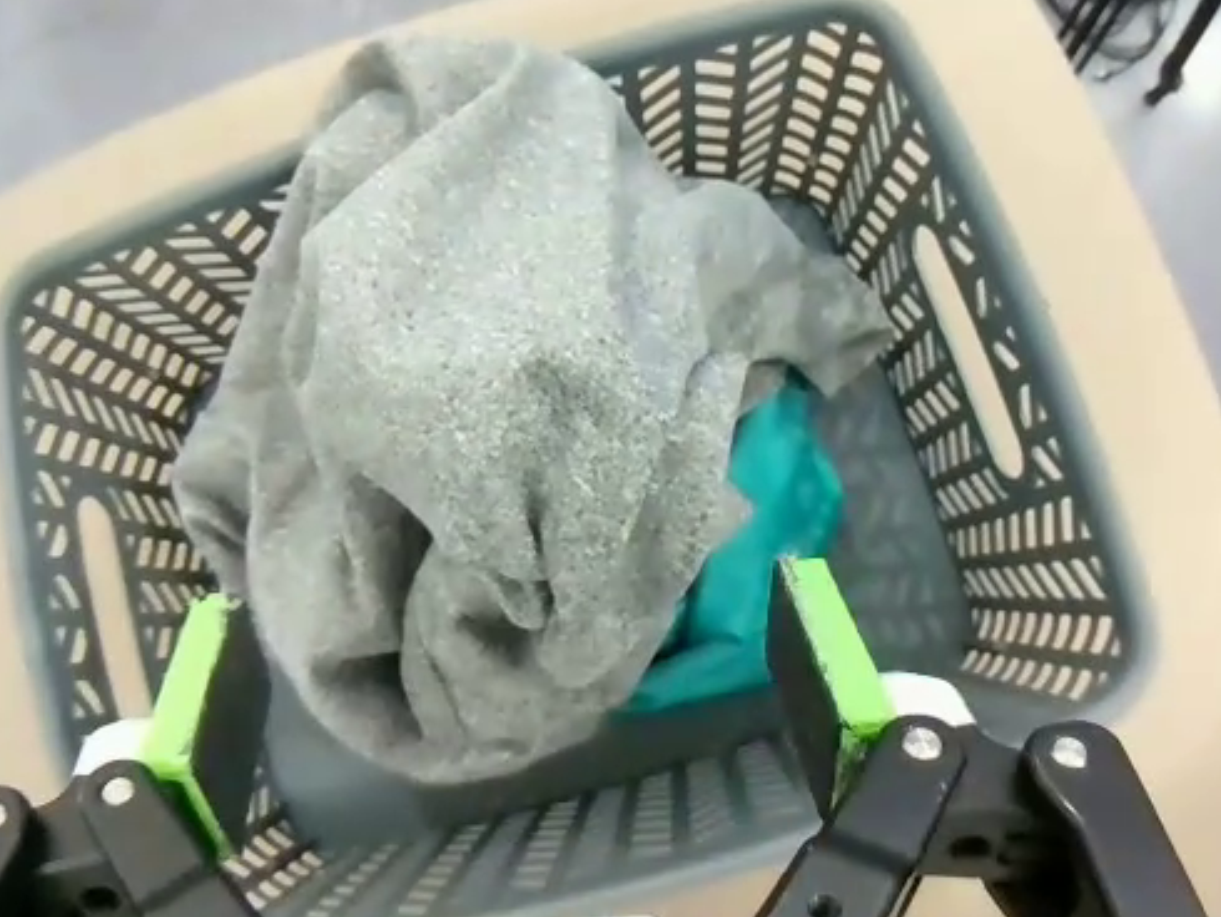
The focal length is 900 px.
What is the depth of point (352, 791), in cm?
33.1
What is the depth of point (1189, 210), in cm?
121.3
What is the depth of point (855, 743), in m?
0.10
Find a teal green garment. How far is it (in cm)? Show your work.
Position in the image: (711, 654)
Opposite edges: (697, 700), (812, 416)
Apparent size = sqrt((812 - 697)^2 + (700 - 416)^2) = 306 px
Actual size: about 11.8 cm
Distance = focal length * actual size / apparent size = 900 * 11.8 / 306 = 34.7 cm
